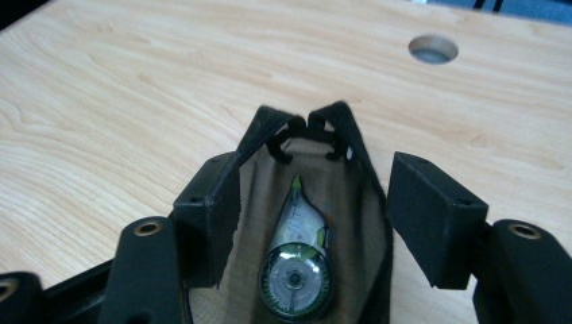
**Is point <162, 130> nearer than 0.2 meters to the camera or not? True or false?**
False.

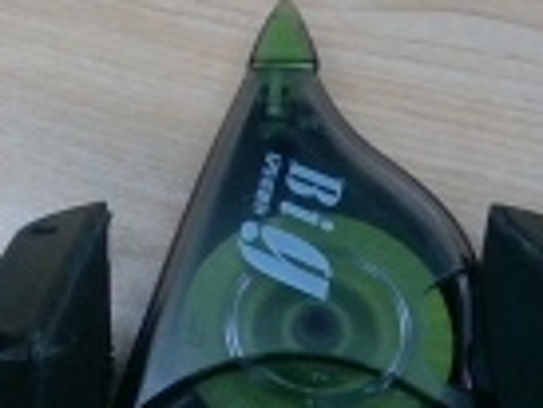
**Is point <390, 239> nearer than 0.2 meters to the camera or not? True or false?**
True.

